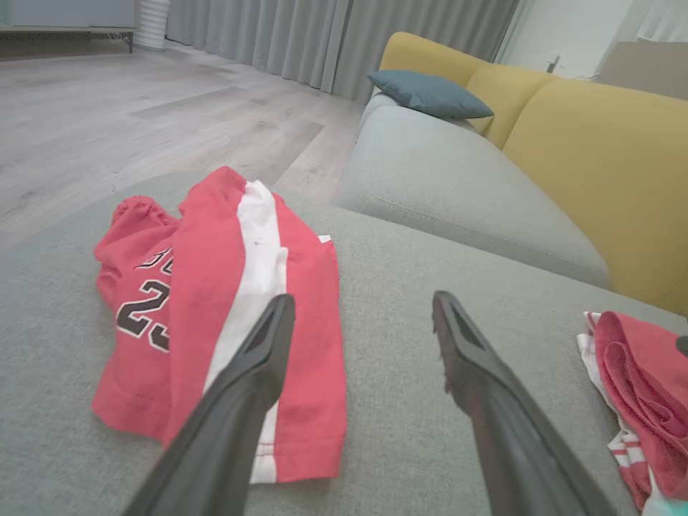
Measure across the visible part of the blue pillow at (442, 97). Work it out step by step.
Real size: about 64.0 cm
Edges: (370, 74), (492, 114)
Size in the image = sqrt((492 - 370)^2 + (114 - 74)^2) = 128 px
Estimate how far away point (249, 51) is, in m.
3.305
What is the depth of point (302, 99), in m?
2.778
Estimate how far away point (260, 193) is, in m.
0.313
